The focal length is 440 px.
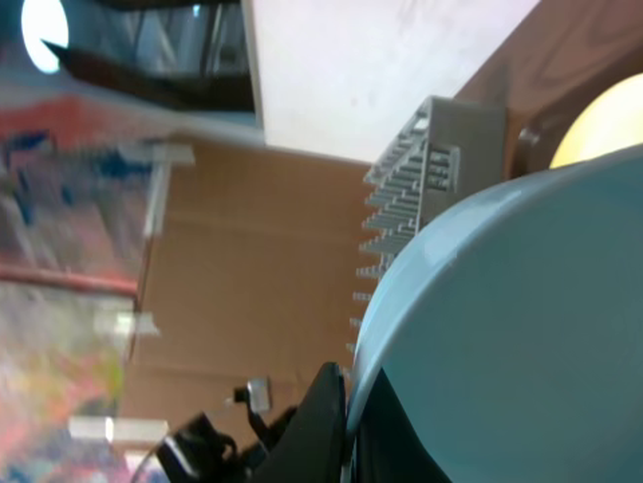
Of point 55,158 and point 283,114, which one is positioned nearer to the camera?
point 283,114

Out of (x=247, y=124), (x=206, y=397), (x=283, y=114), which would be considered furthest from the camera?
(x=247, y=124)

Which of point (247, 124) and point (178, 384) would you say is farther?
point (247, 124)

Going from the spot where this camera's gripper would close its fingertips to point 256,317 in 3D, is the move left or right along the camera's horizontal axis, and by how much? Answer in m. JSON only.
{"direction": "left", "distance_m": 0.167}

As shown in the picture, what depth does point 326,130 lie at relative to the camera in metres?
1.017

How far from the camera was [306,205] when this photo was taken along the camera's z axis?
3.762 ft

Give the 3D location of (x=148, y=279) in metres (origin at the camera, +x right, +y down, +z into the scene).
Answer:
(-0.432, 0.096, 1.112)

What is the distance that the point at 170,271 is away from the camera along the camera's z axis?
1.116m

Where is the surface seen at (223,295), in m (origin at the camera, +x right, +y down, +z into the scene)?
(-0.247, 0.137, 1.116)

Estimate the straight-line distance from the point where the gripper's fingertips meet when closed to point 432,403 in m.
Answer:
0.035

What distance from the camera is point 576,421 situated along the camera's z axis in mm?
122

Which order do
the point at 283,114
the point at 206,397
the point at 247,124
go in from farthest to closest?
the point at 247,124 → the point at 206,397 → the point at 283,114

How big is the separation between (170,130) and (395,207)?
71.7 cm

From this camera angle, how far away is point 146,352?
3.599ft

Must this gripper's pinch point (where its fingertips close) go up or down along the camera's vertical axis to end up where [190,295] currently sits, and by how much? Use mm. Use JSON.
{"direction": "down", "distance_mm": 102}

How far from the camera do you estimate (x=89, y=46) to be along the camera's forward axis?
107.7cm

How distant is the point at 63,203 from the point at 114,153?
0.174 meters

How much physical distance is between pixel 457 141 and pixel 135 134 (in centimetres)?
90.1

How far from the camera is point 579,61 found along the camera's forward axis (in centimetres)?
40.2

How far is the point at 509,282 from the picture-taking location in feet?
0.377

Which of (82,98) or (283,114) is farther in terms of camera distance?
(82,98)

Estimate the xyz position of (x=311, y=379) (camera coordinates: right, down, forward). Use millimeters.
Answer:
(-23, 347, 1104)

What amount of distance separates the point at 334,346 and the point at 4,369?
79.7 centimetres

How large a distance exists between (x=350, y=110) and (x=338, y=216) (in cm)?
32.8

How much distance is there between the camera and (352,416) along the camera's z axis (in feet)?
0.232

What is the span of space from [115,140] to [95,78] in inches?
6.24

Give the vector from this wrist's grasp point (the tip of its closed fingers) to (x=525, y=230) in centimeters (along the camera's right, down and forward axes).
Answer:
(4.8, -3.7, 1.4)
